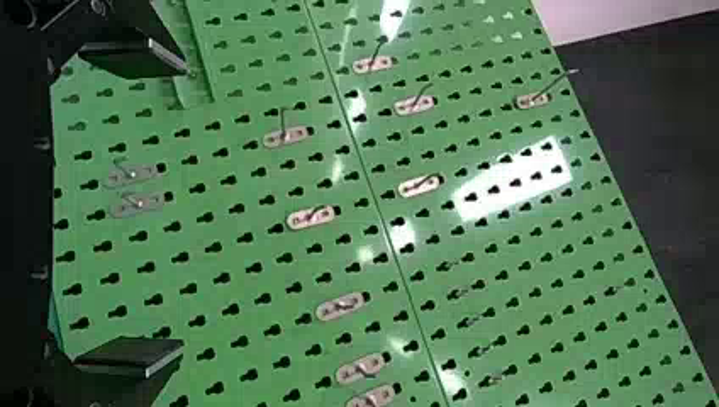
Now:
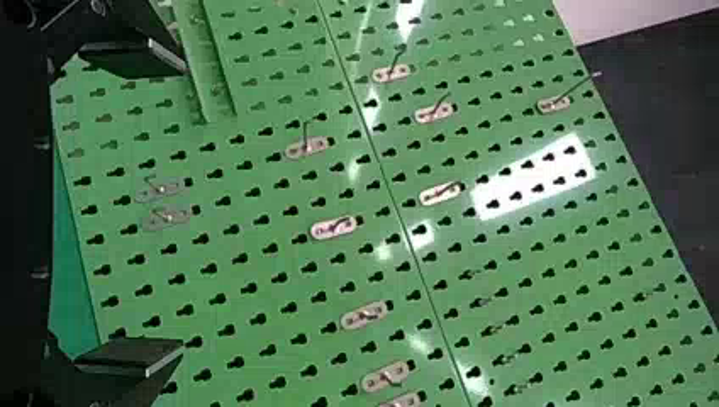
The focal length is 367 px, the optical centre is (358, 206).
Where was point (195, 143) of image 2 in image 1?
[169, 128]
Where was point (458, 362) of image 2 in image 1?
[434, 354]
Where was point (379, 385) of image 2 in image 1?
[353, 377]
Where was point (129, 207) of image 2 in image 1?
[97, 192]
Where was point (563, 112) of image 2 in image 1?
[541, 109]
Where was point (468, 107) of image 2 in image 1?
[448, 101]
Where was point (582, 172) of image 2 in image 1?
[558, 168]
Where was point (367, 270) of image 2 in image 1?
[344, 261]
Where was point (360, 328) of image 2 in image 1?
[335, 319]
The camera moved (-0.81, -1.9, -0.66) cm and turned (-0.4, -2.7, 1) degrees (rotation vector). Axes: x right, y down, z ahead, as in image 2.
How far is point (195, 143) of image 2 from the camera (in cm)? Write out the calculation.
In image 1: (169, 128)
Lens distortion: small
With the camera's turn undone = (169, 128) rotated by (0.4, 2.7, -1) degrees = (189, 130)
Parallax in y = 130 − 143 = -13 px
Pixels from centre = 130 − 206 = -76 px
Depth = (focal length × move down − pixels from centre × move ahead) / parallax = (367 × (-1.9) − (-76) × (-0.66)) / (-13) = (-697.3 − 50.16) / (-13) = -747.46 / (-13) = 57.5 cm
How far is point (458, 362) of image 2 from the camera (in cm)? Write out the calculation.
In image 1: (434, 354)
Lens distortion: small
With the camera's turn undone = (434, 354) rotated by (0.4, 2.7, -1) degrees = (455, 351)
Parallax in y = 351 − 362 = -11 px
Pixels from centre = 351 − 206 = 145 px
Depth = (focal length × move down − pixels from centre × move ahead) / parallax = (367 × (-1.9) − 145 × (-0.66)) / (-11) = (-697.3 − (-95.7)) / (-11) = -601.6 / (-11) = 54.7 cm
